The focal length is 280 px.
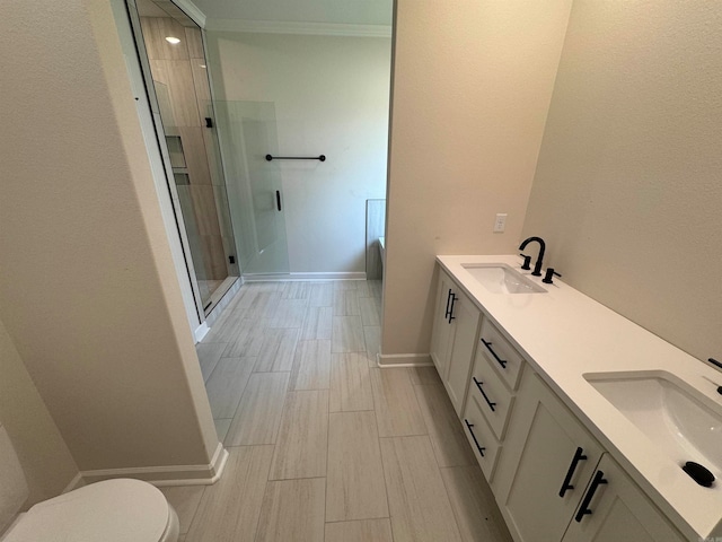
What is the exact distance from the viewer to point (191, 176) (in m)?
2.63

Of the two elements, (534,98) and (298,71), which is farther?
(298,71)

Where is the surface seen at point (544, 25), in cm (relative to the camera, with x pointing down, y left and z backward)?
(-126, -94, -145)

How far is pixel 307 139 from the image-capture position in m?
3.03

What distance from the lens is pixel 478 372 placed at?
1.35 m

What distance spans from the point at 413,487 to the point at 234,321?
2093 mm

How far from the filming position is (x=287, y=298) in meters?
3.19

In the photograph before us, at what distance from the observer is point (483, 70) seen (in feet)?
4.93

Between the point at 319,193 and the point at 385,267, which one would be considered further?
the point at 319,193

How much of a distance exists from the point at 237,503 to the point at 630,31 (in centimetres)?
264

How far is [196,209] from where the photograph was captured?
2.71 m

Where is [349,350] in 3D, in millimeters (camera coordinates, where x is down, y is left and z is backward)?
(656, 98, -2332)

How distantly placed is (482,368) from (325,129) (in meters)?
2.75

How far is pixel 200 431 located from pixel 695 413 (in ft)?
5.88

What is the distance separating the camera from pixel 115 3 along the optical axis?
1.72 meters

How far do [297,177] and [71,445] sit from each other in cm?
270

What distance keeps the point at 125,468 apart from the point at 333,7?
11.1ft

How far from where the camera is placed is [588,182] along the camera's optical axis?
4.44ft

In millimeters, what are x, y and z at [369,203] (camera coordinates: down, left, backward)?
(-786, -99, -3311)

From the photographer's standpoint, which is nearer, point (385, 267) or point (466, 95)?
point (466, 95)

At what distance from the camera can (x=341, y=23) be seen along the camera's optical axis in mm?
2633

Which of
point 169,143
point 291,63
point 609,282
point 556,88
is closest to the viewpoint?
point 609,282

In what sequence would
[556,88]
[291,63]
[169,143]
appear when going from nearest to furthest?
[556,88] → [169,143] → [291,63]
